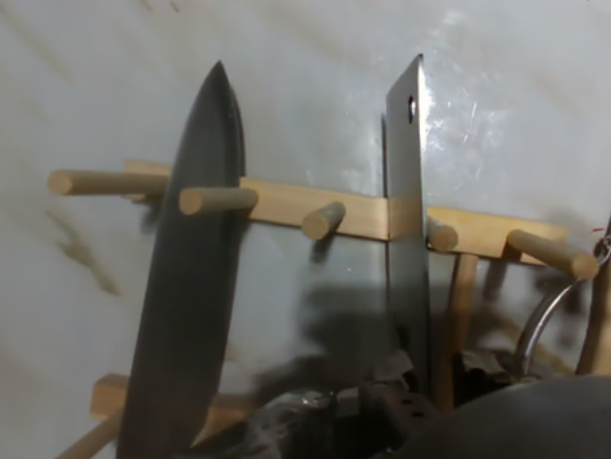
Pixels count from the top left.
### Give the depth of pixel x=149, y=230 relative to the camera. I need it in centimeters. Format: JSON
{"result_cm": 31.7}

### Tell me the distance from the camera to pixel x=123, y=291. I need it in centimeters. Format: JSON
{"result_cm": 31.9}

### distance from camera to pixel x=141, y=376 in centimeters? Format: JSON
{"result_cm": 27.3}

### is the camera less than 20 cm away from pixel x=272, y=158
Format: JSON
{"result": false}

### Compute the norm of the vector from pixel x=510, y=206 to pixel x=141, y=376. I need it in centimeters. Format: JSON
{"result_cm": 19.2}

### Depth reading at pixel x=170, y=376 in centimeters? Format: JSON
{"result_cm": 27.7}

